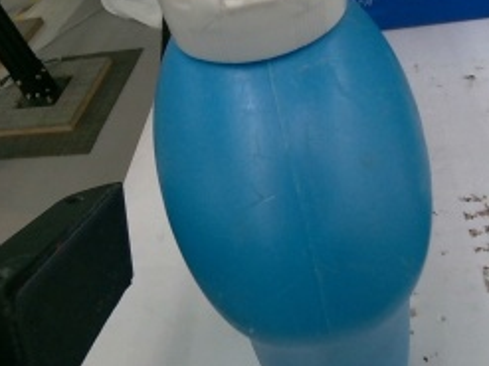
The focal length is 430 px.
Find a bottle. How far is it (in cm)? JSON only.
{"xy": [292, 206], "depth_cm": 6.6}
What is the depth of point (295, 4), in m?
0.064
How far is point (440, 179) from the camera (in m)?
0.266
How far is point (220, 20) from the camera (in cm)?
6.3
